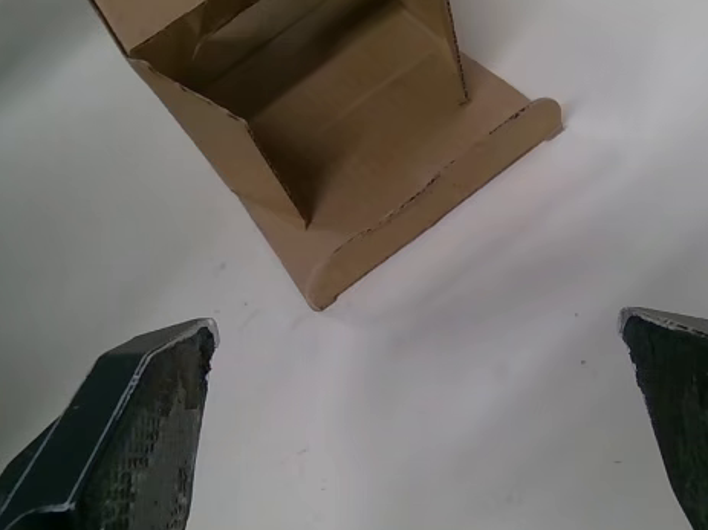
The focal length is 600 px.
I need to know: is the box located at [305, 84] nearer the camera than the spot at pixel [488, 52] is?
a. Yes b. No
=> b. No
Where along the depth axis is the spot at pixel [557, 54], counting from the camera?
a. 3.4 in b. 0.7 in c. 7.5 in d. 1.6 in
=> c. 7.5 in
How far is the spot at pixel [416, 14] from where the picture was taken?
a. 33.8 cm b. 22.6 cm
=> b. 22.6 cm
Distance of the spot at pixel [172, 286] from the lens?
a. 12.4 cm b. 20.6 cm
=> b. 20.6 cm
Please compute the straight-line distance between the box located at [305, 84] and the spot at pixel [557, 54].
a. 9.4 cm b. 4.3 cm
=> a. 9.4 cm
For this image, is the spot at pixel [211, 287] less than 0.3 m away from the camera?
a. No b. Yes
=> b. Yes
